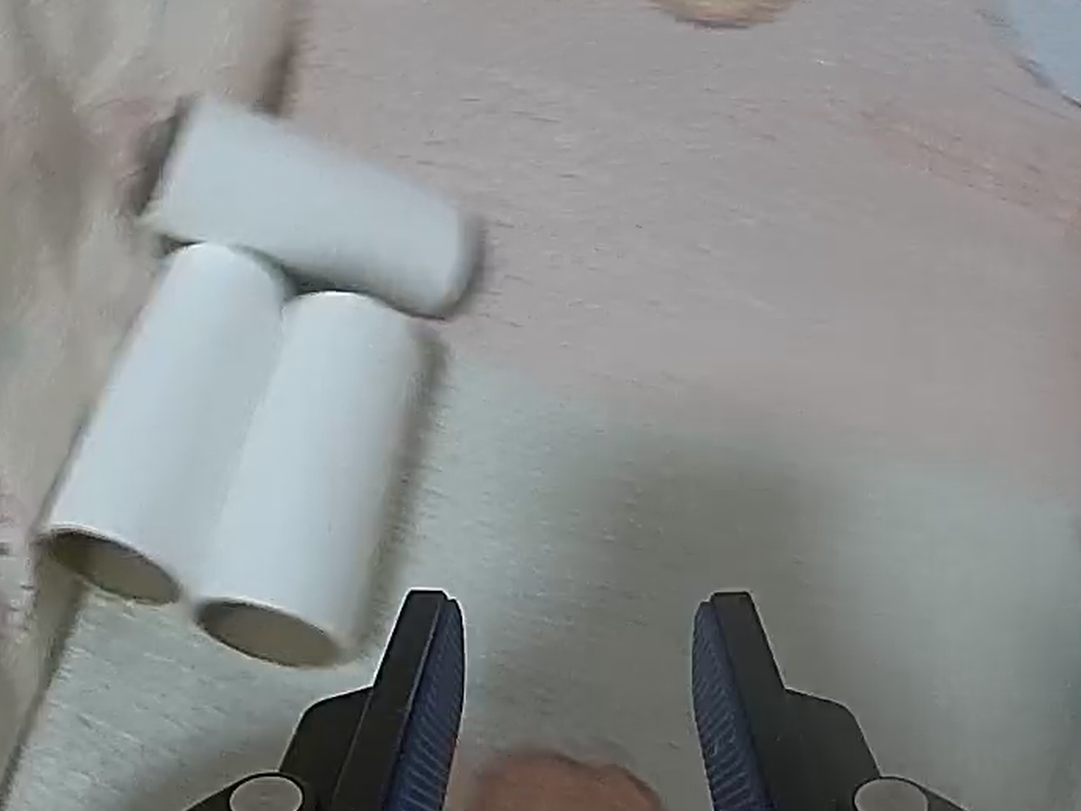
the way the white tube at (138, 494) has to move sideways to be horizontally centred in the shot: right.
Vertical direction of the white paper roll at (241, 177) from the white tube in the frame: up
